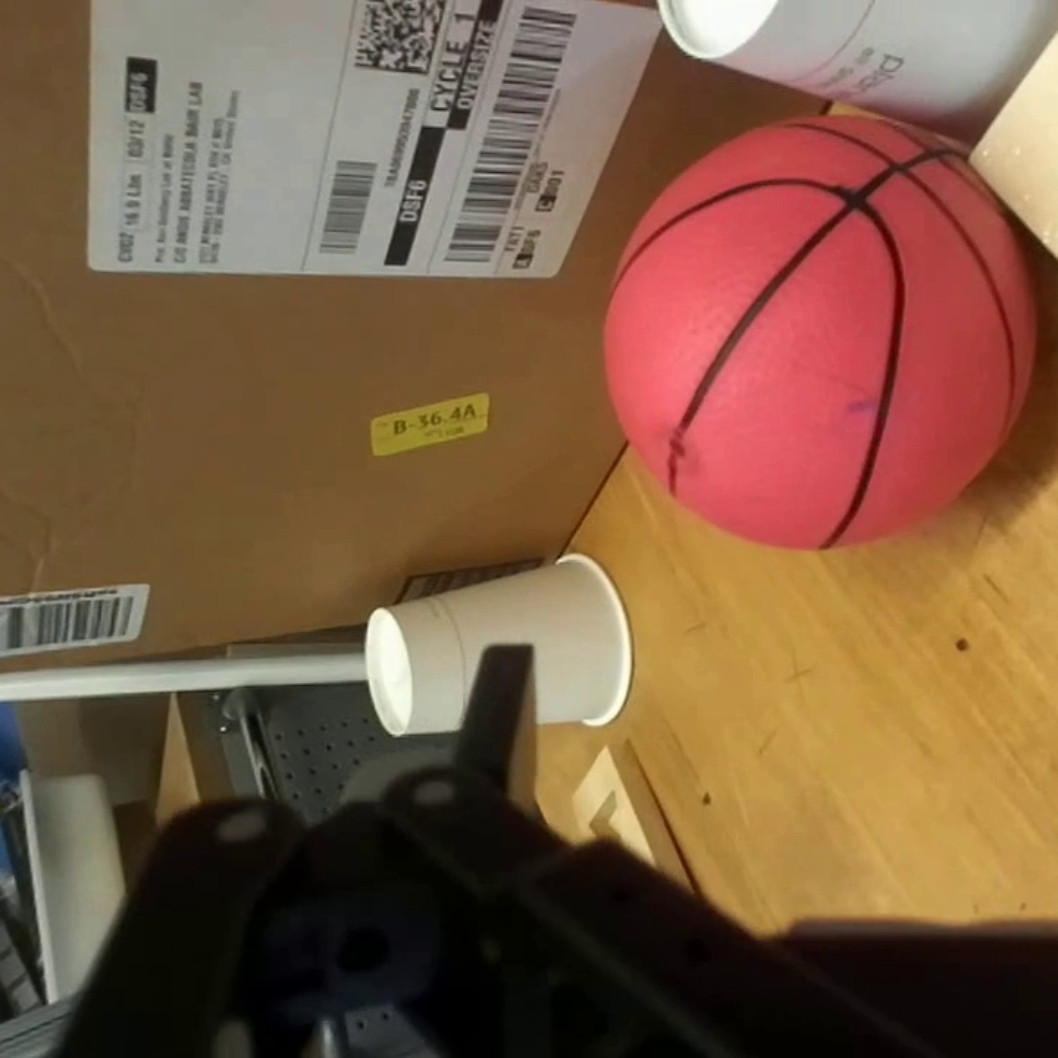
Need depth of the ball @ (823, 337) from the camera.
255 millimetres.

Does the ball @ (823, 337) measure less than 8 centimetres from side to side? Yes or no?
No.

